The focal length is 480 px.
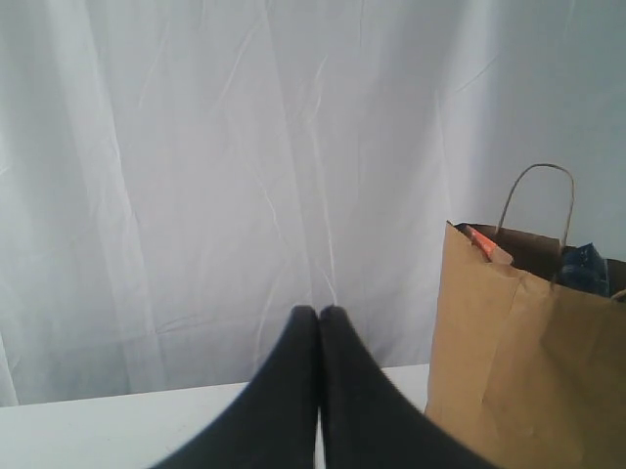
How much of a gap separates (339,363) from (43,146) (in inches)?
31.26

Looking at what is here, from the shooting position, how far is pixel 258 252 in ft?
2.679

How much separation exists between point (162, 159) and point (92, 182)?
0.115m

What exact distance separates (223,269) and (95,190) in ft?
0.783

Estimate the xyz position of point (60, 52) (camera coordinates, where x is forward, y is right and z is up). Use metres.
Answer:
(0.721, -0.373, 0.237)

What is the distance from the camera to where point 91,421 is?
0.672 m

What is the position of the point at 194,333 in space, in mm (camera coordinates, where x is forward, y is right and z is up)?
(823, -201, -208)

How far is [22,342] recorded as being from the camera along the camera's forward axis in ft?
2.651

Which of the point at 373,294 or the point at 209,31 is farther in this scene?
the point at 373,294

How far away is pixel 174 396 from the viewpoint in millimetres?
718

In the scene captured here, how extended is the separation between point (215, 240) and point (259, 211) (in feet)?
0.290

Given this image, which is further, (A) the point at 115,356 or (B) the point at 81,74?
(A) the point at 115,356

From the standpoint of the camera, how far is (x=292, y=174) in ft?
2.620

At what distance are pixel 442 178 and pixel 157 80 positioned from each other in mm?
487

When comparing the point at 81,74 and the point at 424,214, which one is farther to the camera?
the point at 424,214

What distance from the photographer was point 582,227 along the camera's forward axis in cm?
82.7

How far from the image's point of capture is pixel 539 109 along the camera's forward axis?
786 mm

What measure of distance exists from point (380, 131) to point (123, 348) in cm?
56.3

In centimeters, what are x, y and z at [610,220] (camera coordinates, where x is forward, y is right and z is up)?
(82.1, 50.4, -1.4)

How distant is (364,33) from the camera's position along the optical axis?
0.749 meters

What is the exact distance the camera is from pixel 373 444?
6.4 centimetres
